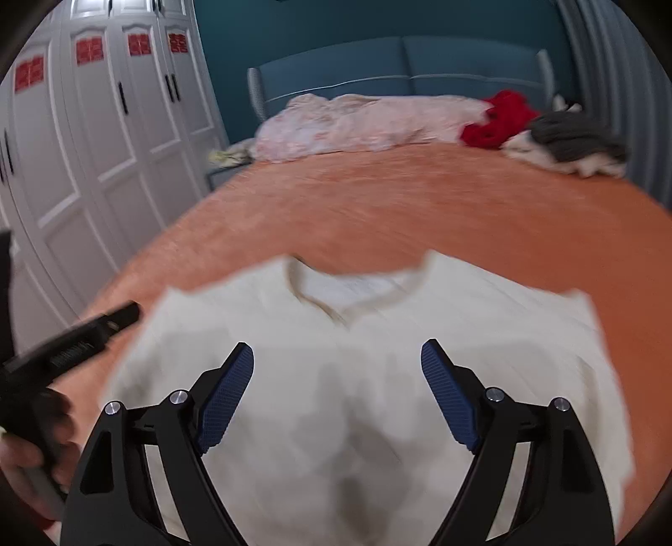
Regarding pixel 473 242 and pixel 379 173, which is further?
pixel 379 173

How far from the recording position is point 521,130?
0.708m

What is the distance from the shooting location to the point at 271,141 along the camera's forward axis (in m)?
1.117

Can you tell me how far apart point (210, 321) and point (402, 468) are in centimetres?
25.1

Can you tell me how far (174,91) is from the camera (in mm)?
1135

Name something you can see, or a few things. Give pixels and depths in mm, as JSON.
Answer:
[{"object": "cream V-neck garment", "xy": [378, 336], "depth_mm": 224}, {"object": "orange bedspread", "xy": [378, 202], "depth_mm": 511}]

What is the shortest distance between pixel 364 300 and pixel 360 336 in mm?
48

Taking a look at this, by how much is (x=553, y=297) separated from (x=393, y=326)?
6.79 inches

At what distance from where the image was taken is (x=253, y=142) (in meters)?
1.442

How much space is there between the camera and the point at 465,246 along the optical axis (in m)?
0.336

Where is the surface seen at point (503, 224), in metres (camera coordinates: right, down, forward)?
(0.280, -0.081, 0.362)

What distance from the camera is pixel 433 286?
24.8cm

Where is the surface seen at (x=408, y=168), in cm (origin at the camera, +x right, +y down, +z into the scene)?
(20.4, -29.5, 67.3)

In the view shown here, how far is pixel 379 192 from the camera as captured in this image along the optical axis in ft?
1.806

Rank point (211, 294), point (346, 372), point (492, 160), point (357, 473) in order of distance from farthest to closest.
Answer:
point (492, 160) → point (211, 294) → point (346, 372) → point (357, 473)

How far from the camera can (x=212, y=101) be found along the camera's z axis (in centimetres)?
151.9

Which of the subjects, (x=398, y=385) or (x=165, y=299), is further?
(x=165, y=299)

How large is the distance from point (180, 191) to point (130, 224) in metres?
0.446
